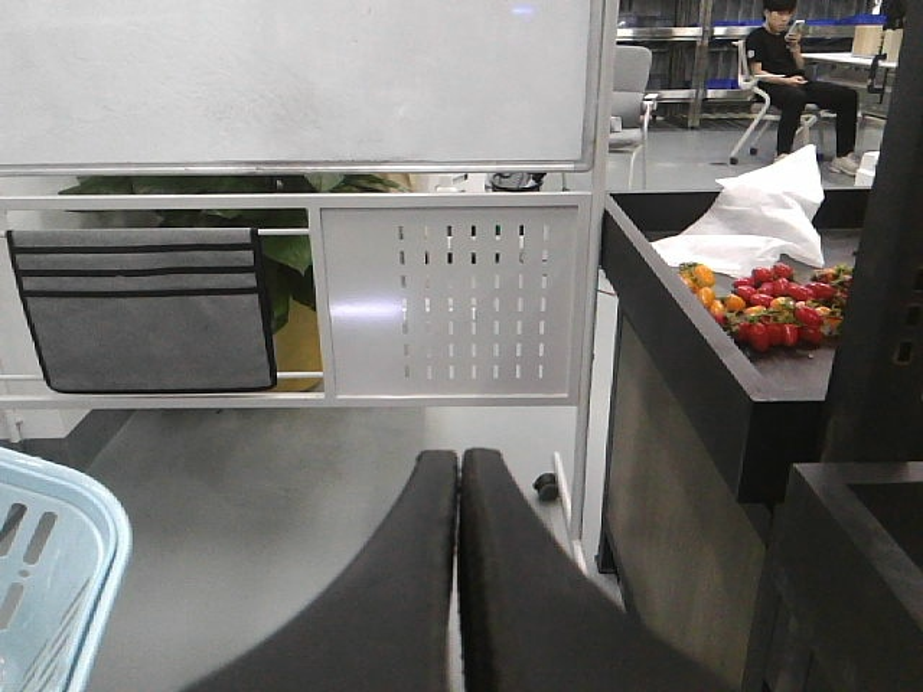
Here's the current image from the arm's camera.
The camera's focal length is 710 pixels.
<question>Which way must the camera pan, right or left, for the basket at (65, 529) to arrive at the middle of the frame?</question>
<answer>left</answer>
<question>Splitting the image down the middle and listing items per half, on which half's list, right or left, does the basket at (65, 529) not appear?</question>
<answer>right</answer>
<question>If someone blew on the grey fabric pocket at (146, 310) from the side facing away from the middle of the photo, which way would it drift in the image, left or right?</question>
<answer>right</answer>
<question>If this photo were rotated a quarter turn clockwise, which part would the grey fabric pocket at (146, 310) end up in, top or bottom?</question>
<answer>top</answer>
